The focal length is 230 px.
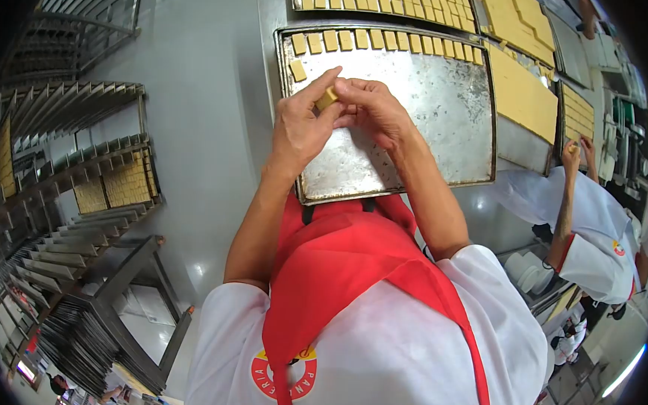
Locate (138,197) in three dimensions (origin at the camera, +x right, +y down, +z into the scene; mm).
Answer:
(-1065, -49, 1008)

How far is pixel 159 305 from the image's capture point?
1.248 metres

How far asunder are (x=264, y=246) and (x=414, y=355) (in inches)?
9.66

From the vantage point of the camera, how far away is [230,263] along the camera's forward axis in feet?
1.109

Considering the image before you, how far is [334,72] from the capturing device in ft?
0.880

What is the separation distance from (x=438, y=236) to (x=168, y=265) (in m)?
1.793

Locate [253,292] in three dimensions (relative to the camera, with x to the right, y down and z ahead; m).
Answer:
(-0.098, 0.124, 0.291)

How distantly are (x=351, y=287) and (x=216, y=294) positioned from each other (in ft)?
0.651

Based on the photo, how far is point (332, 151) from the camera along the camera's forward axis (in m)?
0.402

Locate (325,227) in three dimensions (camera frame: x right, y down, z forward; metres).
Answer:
(0.003, 0.045, 0.402)

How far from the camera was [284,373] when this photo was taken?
164 millimetres

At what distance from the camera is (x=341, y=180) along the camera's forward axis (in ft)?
1.368

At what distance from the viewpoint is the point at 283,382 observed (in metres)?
0.156

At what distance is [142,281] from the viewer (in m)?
1.198

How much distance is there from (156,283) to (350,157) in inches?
64.33

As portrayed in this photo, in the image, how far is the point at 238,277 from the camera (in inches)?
12.78
